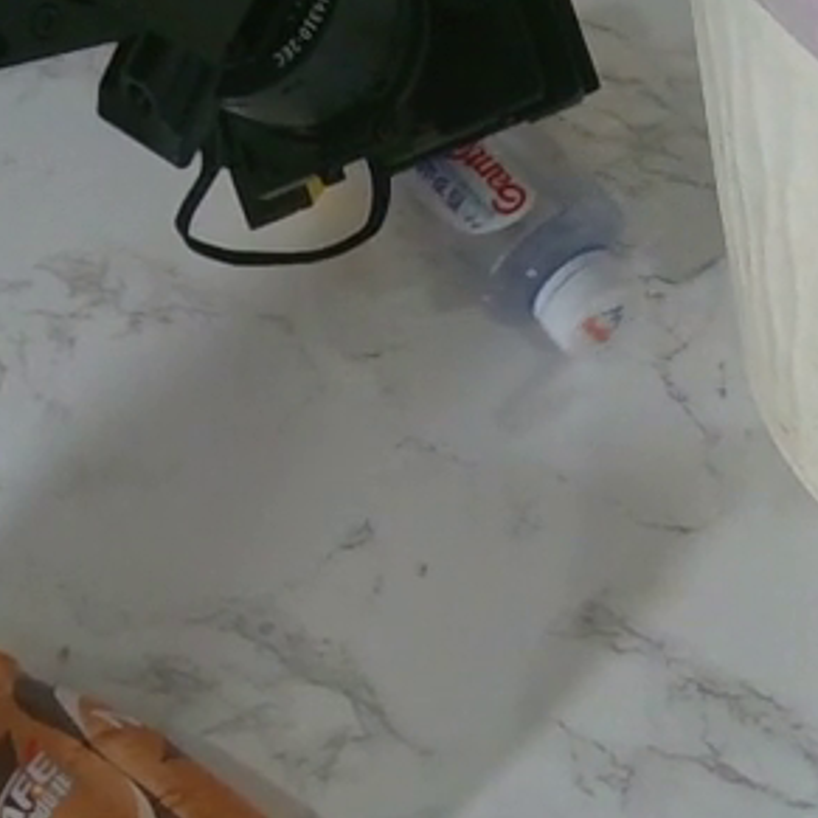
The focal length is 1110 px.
Please say whether the white cap near <583, 299> is too wide for gripper fingers that open to 2cm.
Options: Yes | No
Yes
hey, quick one: which side does the white bottle need to scoot toward to be centred horizontally in the picture?
Options: left | right
left
